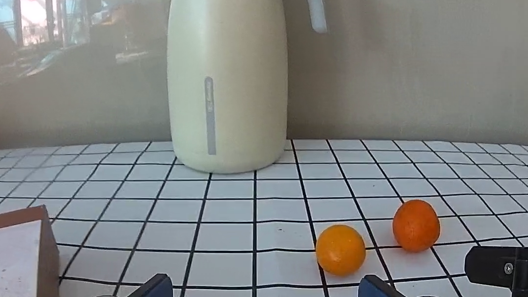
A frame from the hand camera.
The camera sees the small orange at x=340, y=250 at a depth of 228mm.
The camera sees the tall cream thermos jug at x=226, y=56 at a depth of 325mm.
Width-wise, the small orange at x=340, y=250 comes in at 33mm.
